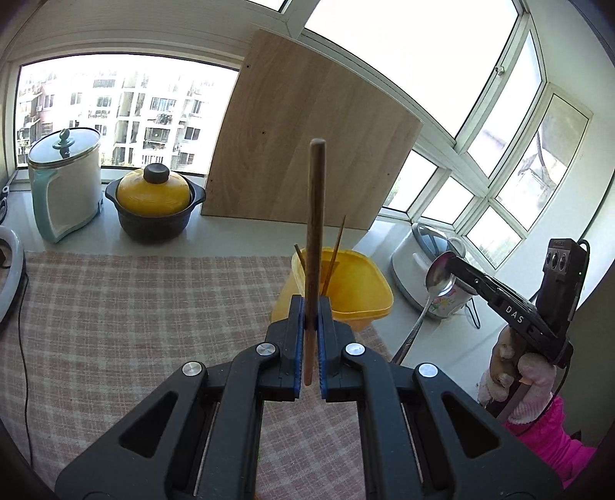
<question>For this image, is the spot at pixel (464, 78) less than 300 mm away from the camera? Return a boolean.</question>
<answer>false</answer>
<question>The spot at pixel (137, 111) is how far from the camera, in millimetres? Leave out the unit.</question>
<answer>362</answer>
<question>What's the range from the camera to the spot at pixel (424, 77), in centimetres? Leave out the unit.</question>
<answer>58.1</answer>
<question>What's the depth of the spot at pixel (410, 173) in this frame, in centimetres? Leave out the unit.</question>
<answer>92.4</answer>
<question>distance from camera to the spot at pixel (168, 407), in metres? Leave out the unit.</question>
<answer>0.051</answer>
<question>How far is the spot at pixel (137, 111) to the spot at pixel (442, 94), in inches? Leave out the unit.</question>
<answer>39.1</answer>
